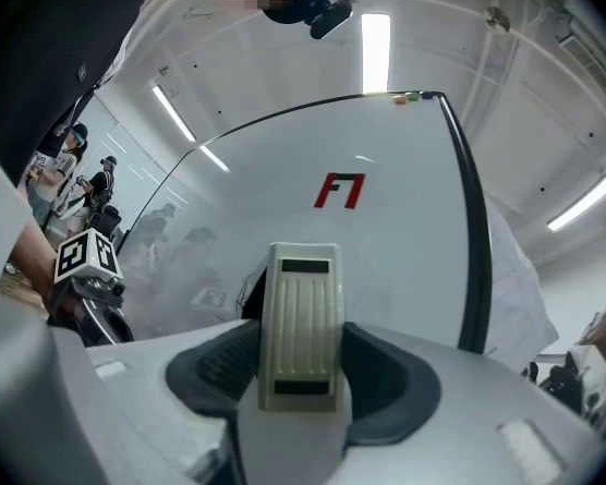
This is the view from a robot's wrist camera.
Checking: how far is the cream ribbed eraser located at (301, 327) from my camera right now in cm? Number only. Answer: 9.5
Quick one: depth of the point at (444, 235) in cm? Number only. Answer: 12.4
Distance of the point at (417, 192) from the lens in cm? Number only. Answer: 15.2
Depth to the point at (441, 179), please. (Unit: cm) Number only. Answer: 14.8
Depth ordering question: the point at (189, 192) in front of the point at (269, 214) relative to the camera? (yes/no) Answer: No
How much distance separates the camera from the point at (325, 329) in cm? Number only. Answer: 9.5
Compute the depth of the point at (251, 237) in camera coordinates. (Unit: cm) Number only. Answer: 20.9
